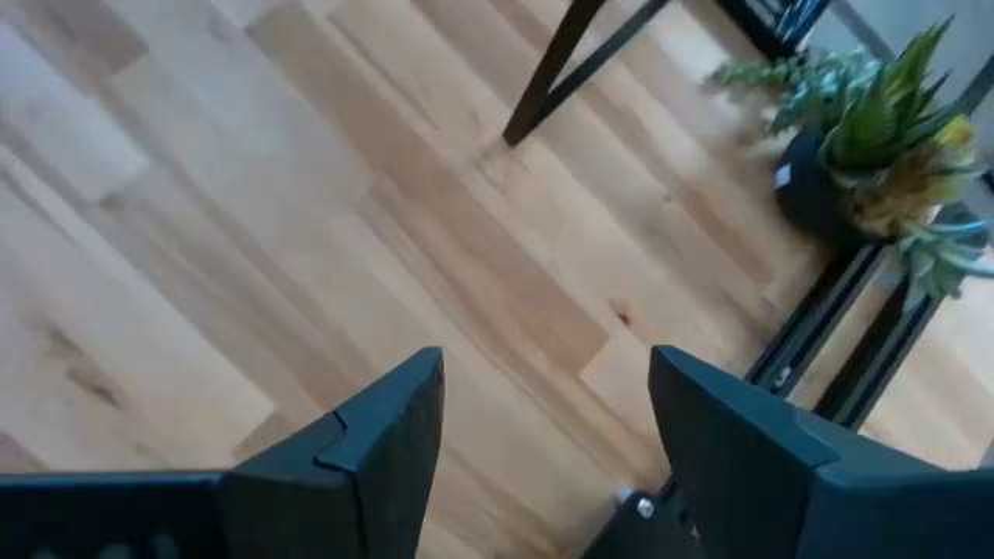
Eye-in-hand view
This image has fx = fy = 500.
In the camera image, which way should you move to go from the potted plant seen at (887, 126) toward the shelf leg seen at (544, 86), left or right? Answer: Left
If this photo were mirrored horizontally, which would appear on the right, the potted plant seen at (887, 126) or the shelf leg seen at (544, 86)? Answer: The shelf leg
